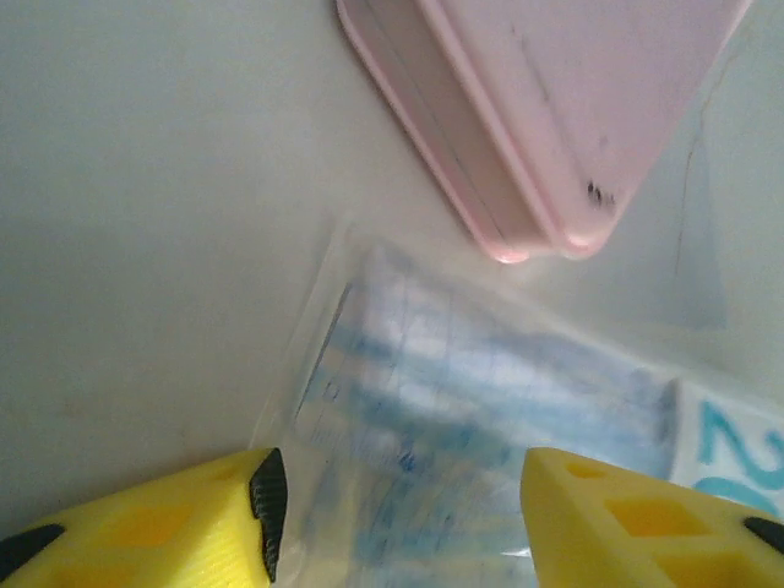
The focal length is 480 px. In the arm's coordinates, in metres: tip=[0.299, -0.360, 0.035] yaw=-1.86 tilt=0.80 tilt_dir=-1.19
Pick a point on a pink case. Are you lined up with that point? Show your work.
Pink case: at (540, 107)
Where the gripper would land if lowered straight down: (354, 453)
Gap right in the image ≈ 0.025 m
Gap up in the image ≈ 0.072 m
Image right, in the arm's axes = (cos(yaw), sin(yaw)) = (cos(-1.86), sin(-1.86)) = (-0.285, -0.958)
Image up, in the arm's axes = (-sin(yaw), cos(yaw)) = (0.958, -0.285)
Move = gap right × image right + gap up × image up = 0.025 × (-0.285, -0.958) + 0.072 × (0.958, -0.285) = (0.062, -0.044) m
Goal = tip + move = (0.299, -0.360) + (0.062, -0.044) = (0.361, -0.404) m
Distance to move = √(0.062² + (-0.044)²) = 0.076 m
Lined up (within 0.02 m)? 0.076 ≥ 0.02, so no
